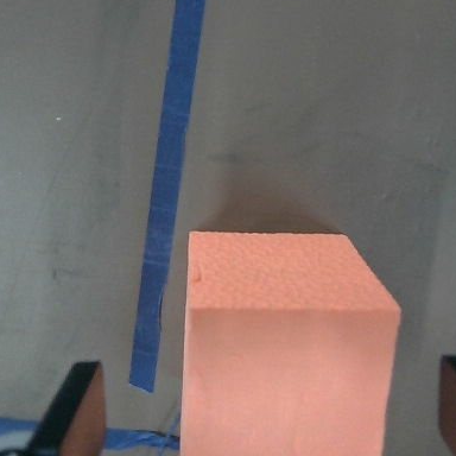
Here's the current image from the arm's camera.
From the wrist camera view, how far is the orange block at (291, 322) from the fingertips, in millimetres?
approx. 19 millimetres
